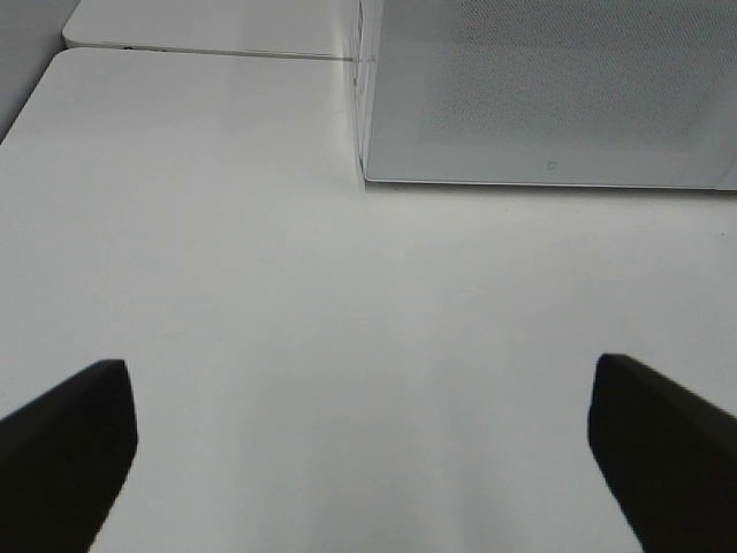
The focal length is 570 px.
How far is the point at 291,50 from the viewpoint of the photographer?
0.697 metres

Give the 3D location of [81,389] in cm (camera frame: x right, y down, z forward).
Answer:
(-5.1, 2.5, 10.2)

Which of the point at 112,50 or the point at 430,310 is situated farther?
the point at 112,50

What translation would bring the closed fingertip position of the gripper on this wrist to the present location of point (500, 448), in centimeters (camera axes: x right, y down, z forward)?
(8.6, 9.5, 24.7)

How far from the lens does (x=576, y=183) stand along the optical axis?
1.714 feet

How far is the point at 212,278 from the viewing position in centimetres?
45.1

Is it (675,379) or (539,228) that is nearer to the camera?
(675,379)

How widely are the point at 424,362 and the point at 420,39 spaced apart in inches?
9.15

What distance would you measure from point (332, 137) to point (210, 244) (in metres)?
0.180

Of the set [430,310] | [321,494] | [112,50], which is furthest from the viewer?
[112,50]

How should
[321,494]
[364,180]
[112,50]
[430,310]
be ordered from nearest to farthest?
[321,494] < [430,310] < [364,180] < [112,50]

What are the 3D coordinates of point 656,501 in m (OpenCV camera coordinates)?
(0.051, 0.044, 0.100)

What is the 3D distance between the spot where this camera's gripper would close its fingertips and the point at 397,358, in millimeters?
292

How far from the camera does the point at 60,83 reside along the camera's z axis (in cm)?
62.5

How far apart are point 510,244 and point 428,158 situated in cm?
10.3

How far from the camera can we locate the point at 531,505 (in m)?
0.344

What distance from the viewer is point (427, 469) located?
1.168ft

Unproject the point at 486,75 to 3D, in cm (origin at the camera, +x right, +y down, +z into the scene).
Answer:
(9.2, -13.5, 43.7)

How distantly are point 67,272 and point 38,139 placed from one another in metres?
0.186

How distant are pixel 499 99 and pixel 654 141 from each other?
147 millimetres

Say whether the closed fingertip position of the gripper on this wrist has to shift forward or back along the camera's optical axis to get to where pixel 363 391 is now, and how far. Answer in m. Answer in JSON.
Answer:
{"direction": "forward", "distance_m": 0.269}

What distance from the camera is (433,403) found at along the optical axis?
1.266ft

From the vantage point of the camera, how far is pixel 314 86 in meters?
0.644

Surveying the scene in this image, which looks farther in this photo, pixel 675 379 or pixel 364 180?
pixel 364 180

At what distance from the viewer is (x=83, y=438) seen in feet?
0.327

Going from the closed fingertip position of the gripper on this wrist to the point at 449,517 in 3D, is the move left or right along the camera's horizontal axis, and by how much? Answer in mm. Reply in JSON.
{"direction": "right", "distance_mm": 49}

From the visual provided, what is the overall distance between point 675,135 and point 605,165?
5.8 cm
